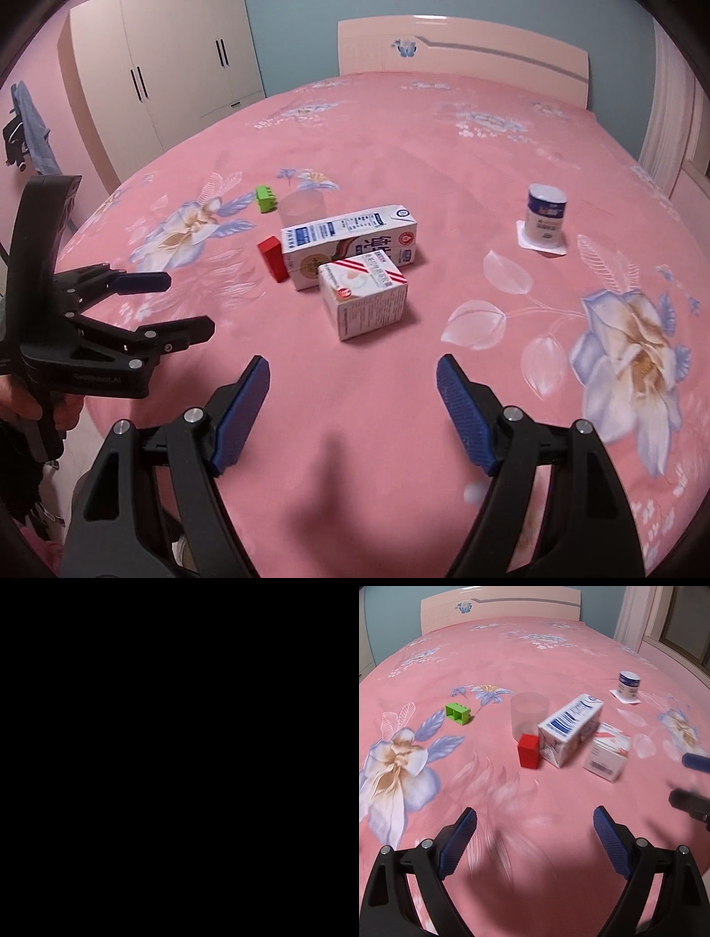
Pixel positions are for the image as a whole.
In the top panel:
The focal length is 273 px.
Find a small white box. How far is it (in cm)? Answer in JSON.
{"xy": [364, 298], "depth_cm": 18.5}
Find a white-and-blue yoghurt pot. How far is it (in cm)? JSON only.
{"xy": [546, 219], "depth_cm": 23.0}
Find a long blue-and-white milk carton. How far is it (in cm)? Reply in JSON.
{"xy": [350, 248], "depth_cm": 23.2}
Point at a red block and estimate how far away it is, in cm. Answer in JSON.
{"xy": [272, 257], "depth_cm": 24.8}
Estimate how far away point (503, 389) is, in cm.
16.2
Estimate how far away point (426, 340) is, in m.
0.200
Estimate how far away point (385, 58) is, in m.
1.392
